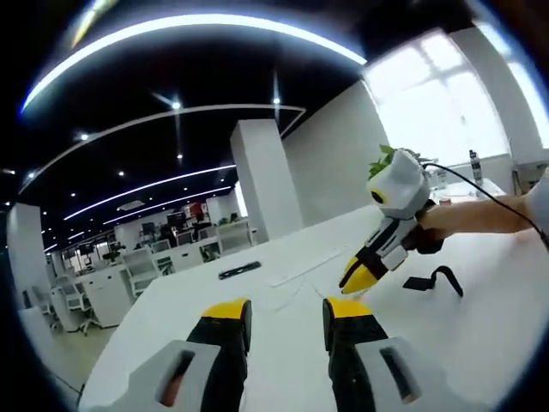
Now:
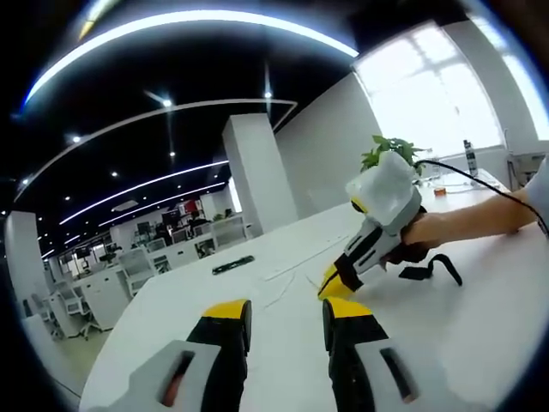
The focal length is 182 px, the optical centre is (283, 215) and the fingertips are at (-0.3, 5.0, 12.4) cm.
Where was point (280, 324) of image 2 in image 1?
[286, 330]
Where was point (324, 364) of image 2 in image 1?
[325, 365]
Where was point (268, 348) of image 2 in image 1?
[274, 352]
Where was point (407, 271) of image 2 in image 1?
[410, 282]
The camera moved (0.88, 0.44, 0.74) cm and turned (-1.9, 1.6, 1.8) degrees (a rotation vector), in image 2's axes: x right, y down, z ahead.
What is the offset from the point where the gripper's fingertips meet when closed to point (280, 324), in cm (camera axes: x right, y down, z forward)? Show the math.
In image 1: (286, 330)
Lens distortion: too large to triangulate
Estimated depth: about 22.6 cm
Right of the camera: about -0.3 cm
Down from the camera: about 15.7 cm
Offset = (right, down, depth) - fingertips = (-0.3, 15.7, 22.6) - (-0.3, 5.0, 12.4) = (0.0, 10.7, 10.2) cm
If I closed now, would that point be between the fingertips? no
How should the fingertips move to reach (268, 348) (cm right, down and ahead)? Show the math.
In image 1: (274, 352)
Lens distortion: too large to triangulate
Estimated depth: about 18.0 cm
Right of the camera: about -1.8 cm
Down from the camera: about 16.6 cm
Offset = (right, down, depth) - fingertips = (-1.8, 16.6, 18.0) - (-0.3, 5.0, 12.4) = (-1.5, 11.6, 5.6) cm
If I closed now, would that point be between the fingertips? no
